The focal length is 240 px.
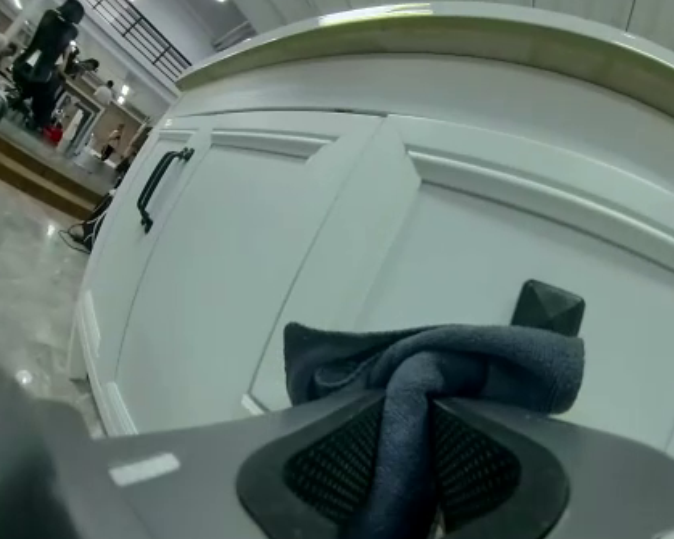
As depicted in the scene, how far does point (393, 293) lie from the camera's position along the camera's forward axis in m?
0.127

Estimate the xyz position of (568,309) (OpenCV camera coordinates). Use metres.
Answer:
(0.093, 0.017, 0.068)

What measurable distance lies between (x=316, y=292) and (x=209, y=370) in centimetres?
11.2

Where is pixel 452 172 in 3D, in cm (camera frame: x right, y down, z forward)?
(6.5, -5.8, 12.5)

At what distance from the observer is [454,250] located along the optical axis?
11.7cm

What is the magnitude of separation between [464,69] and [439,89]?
32 mm

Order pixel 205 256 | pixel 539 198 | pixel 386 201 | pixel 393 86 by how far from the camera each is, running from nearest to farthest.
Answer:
1. pixel 539 198
2. pixel 386 201
3. pixel 393 86
4. pixel 205 256

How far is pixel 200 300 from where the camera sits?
0.207m

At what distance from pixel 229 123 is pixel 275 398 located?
0.309 metres

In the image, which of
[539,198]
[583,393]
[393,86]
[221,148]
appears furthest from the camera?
[221,148]

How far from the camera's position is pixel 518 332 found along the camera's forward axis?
0.076 metres

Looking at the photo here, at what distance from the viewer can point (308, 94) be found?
0.732 ft

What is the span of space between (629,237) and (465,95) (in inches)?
5.75

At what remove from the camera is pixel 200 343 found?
0.193 metres

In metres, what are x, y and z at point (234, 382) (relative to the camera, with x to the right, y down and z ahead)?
(-0.075, 0.076, 0.164)

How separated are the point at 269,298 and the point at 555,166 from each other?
195mm

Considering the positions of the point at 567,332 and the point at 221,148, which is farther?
the point at 221,148

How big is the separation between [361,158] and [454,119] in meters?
0.070

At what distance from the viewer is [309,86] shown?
0.748ft

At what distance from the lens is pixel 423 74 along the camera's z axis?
16.2cm

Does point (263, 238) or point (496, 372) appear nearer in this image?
point (496, 372)

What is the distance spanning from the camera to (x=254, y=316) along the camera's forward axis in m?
0.168

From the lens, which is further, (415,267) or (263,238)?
(263,238)
